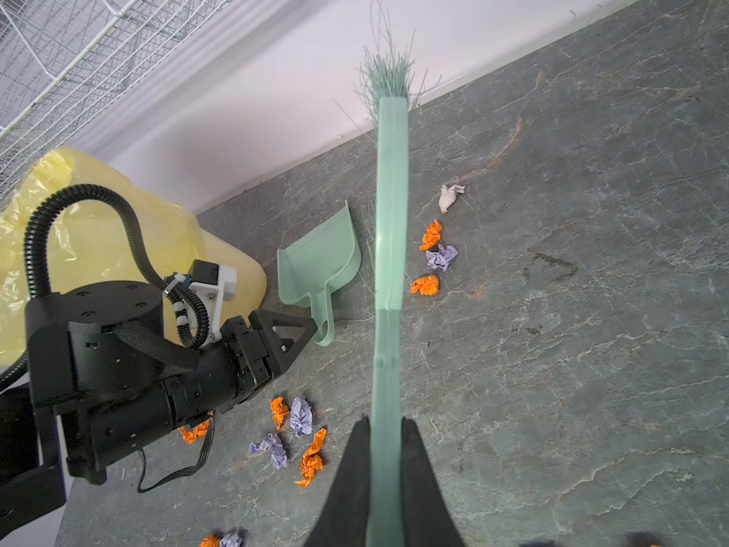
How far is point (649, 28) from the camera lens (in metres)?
0.328

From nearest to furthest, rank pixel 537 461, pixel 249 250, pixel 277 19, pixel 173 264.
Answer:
1. pixel 537 461
2. pixel 173 264
3. pixel 277 19
4. pixel 249 250

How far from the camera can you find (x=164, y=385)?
0.854 ft

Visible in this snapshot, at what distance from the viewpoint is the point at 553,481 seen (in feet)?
0.836

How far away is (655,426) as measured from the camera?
9.12 inches

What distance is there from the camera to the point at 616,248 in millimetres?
281

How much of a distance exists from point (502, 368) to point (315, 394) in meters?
0.232

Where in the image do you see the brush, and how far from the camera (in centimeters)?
(392, 189), 9.8 centimeters

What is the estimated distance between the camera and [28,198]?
40.8 centimetres

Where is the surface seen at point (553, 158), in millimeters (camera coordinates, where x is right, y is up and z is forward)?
(220, 124, 338)

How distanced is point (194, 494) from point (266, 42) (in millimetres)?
612

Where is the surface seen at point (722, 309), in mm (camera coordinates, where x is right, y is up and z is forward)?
(289, -27, 230)

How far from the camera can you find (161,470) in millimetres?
508

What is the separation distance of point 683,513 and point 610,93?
377 millimetres

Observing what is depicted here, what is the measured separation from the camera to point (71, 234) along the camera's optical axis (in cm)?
30.2

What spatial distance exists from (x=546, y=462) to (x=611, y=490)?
1.79 inches

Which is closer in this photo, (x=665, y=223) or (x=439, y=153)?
(x=665, y=223)

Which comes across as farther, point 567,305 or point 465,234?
point 465,234
